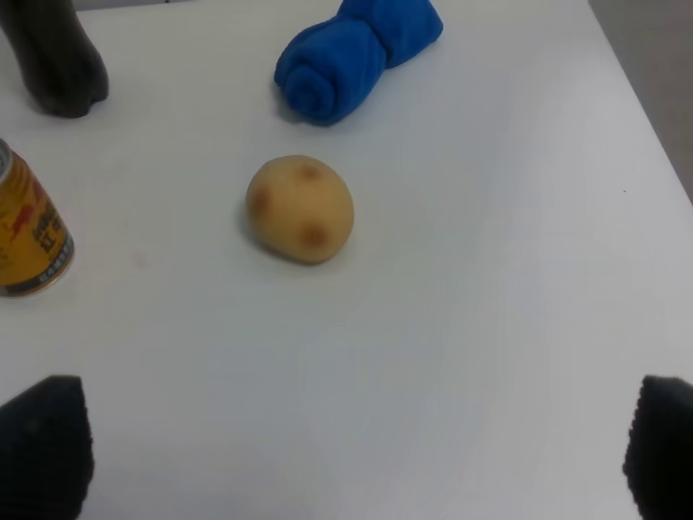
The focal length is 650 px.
Tell me how wide the potato at (301, 209) is. 72 mm.
Can you estimate how far the blue rolled cloth at (352, 53) is from the potato at (301, 209)? 154 mm.
Identify the one closer to the camera: the blue rolled cloth at (352, 53) or the gold can at (27, 233). The gold can.
How far is the potato at (301, 209) from where the picture was taken? 407 mm.
